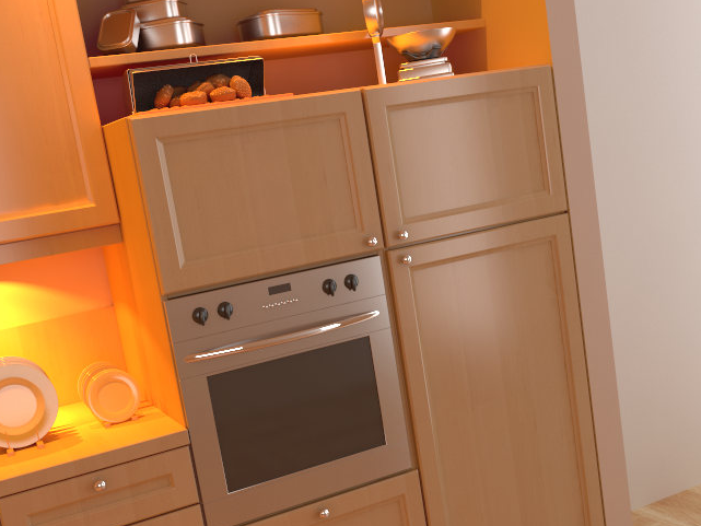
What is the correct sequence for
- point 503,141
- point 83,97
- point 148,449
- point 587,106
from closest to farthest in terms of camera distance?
1. point 148,449
2. point 83,97
3. point 503,141
4. point 587,106

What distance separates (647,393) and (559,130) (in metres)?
1.43

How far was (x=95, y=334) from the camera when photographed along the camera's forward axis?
9.21ft

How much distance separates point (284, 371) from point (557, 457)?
36.0 inches

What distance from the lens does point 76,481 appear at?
7.25 ft

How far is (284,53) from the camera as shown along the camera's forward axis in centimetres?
285

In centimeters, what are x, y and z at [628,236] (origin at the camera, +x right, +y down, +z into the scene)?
(105, -10, 364)

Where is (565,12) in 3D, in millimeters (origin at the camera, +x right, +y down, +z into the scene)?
(603, -700, 2735)

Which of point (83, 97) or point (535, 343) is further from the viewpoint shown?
point (535, 343)

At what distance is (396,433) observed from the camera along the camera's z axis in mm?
2566

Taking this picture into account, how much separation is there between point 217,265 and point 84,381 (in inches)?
21.2

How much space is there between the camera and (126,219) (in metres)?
2.45

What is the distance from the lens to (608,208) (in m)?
3.59

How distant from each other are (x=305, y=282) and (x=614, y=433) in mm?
1115

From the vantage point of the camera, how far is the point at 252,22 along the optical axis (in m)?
2.78

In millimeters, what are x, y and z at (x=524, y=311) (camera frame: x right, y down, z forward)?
(493, 136, 2734)

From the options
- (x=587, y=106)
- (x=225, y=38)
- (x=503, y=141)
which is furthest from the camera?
(x=587, y=106)

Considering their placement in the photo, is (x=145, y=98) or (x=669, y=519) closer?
(x=145, y=98)

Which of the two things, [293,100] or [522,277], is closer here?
[293,100]

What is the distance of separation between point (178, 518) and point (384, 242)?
87 centimetres

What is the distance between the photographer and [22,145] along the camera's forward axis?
2.40 metres

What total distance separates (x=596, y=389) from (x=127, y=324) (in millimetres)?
1373

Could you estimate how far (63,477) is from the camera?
2.20m
